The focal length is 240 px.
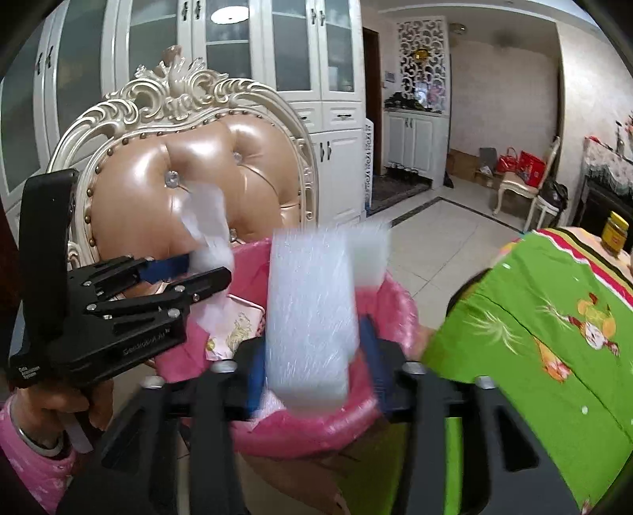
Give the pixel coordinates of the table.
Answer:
(554, 337)

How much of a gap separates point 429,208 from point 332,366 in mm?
2577

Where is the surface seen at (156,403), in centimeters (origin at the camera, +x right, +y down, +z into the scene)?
(-5.1, 4.5, 5.5)

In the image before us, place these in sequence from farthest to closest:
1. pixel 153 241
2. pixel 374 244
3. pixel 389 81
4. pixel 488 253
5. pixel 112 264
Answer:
pixel 389 81
pixel 488 253
pixel 153 241
pixel 112 264
pixel 374 244

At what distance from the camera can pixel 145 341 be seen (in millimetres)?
94

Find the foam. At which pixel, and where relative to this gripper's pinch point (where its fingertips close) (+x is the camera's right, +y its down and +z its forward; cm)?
[313, 313], offset (-0.3, -1.6, -3.4)

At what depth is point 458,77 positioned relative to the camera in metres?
2.530

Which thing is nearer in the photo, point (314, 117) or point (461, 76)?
point (314, 117)

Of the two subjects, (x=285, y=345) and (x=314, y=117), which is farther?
(x=314, y=117)

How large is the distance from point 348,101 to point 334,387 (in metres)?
1.776

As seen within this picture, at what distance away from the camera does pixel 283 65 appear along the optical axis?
3.356 feet

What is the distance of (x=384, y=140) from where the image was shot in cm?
298.0

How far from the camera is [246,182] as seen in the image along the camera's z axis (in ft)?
1.192

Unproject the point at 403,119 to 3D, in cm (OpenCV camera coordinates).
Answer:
(109.6, -182.9, 261.9)

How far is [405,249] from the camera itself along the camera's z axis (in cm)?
171.8

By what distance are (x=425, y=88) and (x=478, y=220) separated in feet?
6.168

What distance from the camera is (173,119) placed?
0.950 ft

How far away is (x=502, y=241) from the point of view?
1.767 meters

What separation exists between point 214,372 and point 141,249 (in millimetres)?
262

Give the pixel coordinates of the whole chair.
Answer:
[190,190]
